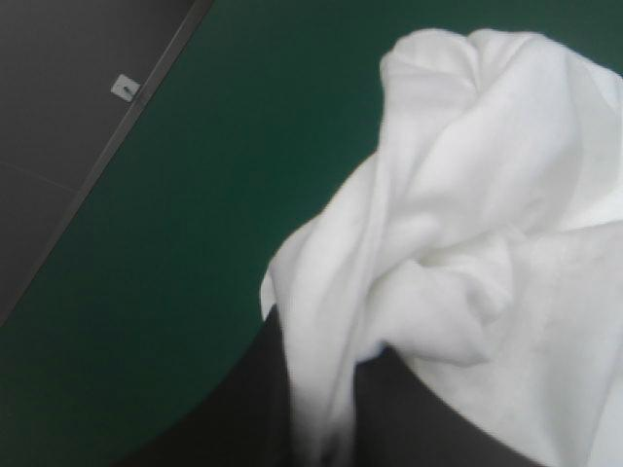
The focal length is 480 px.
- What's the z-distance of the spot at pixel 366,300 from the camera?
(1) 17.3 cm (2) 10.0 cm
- 2
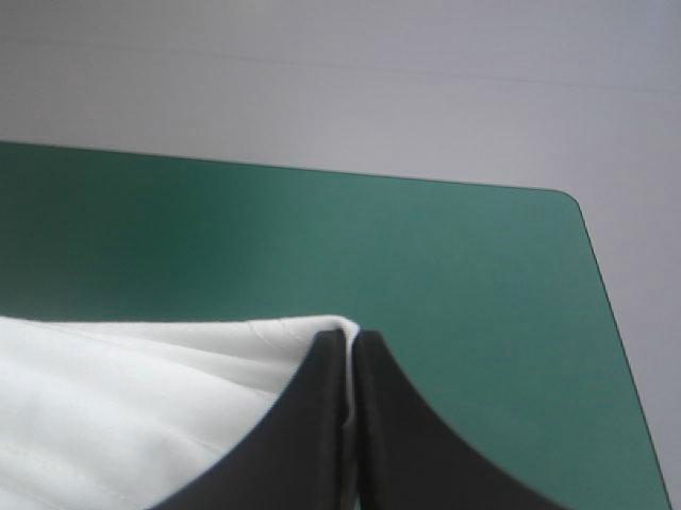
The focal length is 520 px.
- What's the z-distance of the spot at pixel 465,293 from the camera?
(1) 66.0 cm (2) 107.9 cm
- 1
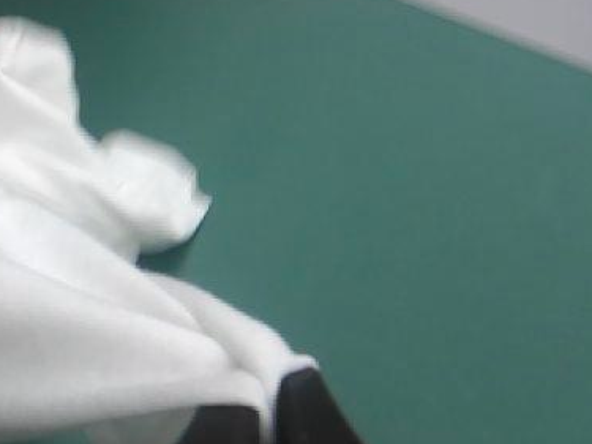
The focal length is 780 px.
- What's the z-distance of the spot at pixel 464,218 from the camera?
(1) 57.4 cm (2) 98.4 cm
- 1
